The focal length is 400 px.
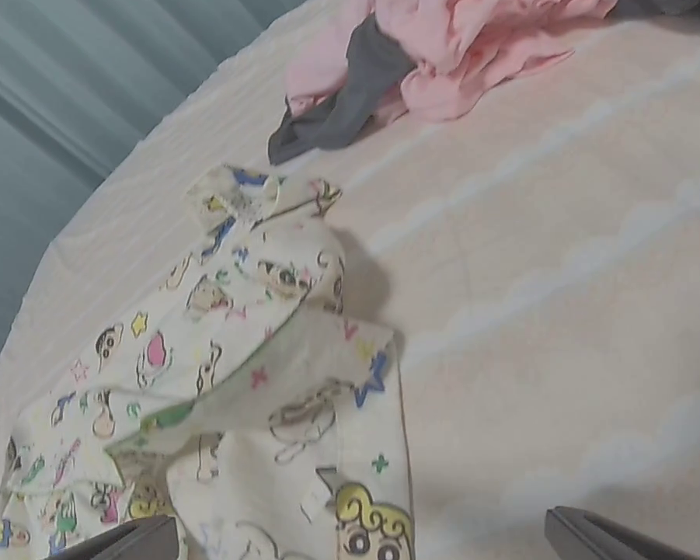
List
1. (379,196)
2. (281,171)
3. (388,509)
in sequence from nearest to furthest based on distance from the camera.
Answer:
(388,509)
(379,196)
(281,171)

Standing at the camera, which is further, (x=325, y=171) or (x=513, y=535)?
(x=325, y=171)

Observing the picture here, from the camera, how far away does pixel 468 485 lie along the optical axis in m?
0.13

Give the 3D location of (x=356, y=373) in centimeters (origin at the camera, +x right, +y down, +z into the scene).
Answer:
(0.3, 4.1, 17.3)

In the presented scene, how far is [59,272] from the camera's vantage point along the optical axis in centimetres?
83.5

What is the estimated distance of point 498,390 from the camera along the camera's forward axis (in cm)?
14.4

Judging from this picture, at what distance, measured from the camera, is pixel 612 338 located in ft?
0.43

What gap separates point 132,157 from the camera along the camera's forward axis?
1.03 meters

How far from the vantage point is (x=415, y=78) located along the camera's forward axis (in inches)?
10.65

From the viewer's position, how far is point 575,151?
0.619 ft

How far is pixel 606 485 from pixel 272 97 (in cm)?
55.7

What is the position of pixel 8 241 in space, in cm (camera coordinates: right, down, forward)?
(-156.5, -21.3, 150.9)

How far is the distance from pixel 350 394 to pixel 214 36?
142.5cm

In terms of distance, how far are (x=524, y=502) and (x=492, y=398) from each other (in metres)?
0.04

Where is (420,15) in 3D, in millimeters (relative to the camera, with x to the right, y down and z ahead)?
(46, -174, 238)

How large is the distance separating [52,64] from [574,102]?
1617 mm

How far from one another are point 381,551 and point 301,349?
0.276 ft

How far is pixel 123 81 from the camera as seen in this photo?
123.6 centimetres

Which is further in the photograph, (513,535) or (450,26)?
(450,26)

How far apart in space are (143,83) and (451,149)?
1.43 m

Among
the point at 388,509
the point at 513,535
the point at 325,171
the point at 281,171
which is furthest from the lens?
the point at 281,171

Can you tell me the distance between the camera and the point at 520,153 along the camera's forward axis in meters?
0.21

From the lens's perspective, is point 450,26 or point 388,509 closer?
point 388,509
